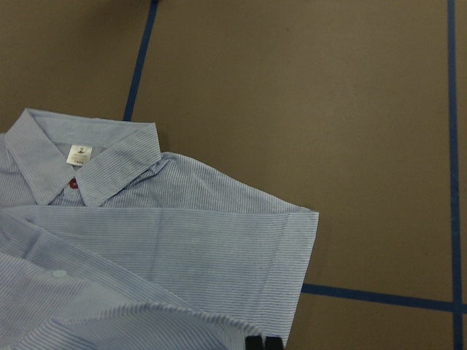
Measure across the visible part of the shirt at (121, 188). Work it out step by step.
Real size ≈ 38.6 cm
Edge pixels: (8, 130), (302, 281)
Size in pixels = √((302 - 8)² + (281 - 130)²) = 331 px
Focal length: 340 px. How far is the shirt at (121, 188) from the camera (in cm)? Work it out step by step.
Depth = focal length × real size / size in pixels = 340 × 38.6 / 331 = 39.6 cm
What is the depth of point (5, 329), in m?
0.253
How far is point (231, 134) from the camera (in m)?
0.411
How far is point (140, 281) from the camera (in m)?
0.360
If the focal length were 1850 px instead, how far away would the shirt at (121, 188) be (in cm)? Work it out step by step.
Depth = focal length × real size / size in pixels = 1850 × 38.6 / 331 = 215.7 cm
